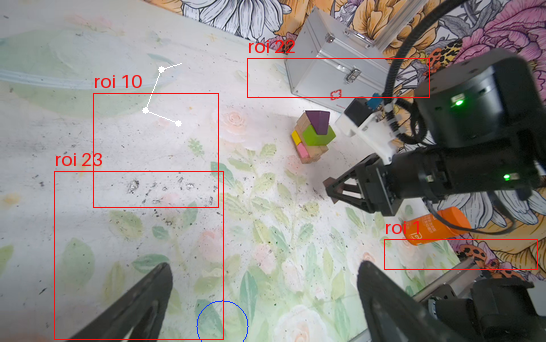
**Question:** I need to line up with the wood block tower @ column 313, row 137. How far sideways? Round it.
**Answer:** 10 centimetres to the right

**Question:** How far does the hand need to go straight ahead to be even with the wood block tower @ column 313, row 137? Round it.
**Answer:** 30 centimetres

